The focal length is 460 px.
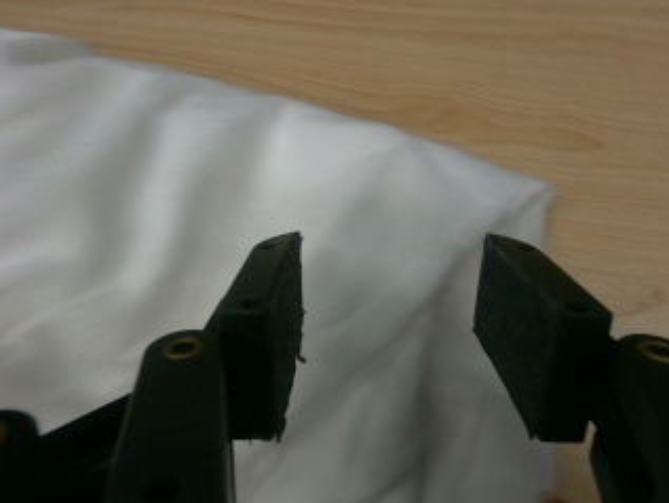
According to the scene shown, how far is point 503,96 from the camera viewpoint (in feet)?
0.605

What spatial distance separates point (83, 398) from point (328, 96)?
0.146 m

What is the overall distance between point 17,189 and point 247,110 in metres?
0.101

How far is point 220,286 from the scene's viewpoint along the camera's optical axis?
0.156 m

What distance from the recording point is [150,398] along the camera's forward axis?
6.2 centimetres

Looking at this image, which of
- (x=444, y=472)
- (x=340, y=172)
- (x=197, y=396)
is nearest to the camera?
(x=197, y=396)

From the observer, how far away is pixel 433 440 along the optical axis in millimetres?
128

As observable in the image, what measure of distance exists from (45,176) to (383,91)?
5.78 inches

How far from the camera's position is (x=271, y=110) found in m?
0.195

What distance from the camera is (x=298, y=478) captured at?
0.414 feet

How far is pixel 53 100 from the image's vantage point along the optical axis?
222 millimetres

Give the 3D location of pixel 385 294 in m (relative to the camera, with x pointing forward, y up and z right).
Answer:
(0.146, -0.014, 0.016)

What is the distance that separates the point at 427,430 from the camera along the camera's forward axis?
0.129 m

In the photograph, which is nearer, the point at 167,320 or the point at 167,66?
the point at 167,320

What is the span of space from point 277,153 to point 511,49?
0.112 meters

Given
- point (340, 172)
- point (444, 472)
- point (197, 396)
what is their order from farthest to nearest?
point (340, 172)
point (444, 472)
point (197, 396)

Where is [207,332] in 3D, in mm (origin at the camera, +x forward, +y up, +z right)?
(76, -13, -21)

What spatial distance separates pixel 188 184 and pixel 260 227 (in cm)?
3.8

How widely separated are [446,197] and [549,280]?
0.087 meters

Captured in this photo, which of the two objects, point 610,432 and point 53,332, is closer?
point 610,432

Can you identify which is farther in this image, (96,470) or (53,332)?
(53,332)

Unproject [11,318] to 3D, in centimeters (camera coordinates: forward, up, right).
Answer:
(16.0, -2.3, -11.2)

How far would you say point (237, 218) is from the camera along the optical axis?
0.552 ft
